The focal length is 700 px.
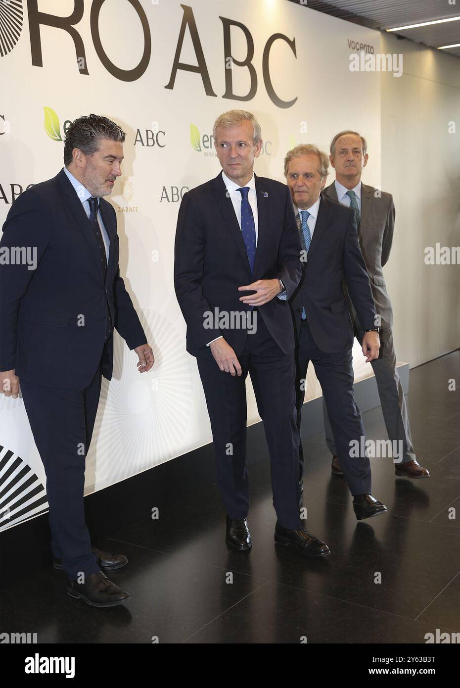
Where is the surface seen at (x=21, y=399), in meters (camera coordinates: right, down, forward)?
(-0.88, 0.23, 2.97)

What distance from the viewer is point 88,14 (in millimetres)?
3168

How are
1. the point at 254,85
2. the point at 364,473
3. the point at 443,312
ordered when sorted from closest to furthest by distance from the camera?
the point at 364,473 → the point at 254,85 → the point at 443,312

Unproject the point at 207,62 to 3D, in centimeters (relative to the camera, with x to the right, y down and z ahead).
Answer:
(-13, -155, 388)

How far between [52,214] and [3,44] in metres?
0.79

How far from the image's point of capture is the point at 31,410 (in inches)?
108

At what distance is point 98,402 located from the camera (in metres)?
2.93

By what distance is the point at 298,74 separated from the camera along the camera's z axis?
4668mm

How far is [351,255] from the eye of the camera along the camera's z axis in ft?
11.0

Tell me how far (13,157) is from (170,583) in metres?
1.87

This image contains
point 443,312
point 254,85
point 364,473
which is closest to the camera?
point 364,473

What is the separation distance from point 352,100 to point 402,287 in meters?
2.22

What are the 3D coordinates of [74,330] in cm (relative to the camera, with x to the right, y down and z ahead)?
(-59, -5, 269)

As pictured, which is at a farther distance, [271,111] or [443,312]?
[443,312]

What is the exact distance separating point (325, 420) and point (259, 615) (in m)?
1.92

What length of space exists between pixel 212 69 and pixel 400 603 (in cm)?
291

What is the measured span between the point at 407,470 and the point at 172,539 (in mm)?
1462

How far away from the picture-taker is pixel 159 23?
3529mm

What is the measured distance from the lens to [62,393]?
2.70 meters

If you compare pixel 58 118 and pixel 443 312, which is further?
pixel 443 312

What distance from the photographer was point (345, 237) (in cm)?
331

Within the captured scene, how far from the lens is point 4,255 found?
258cm

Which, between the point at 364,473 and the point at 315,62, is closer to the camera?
the point at 364,473
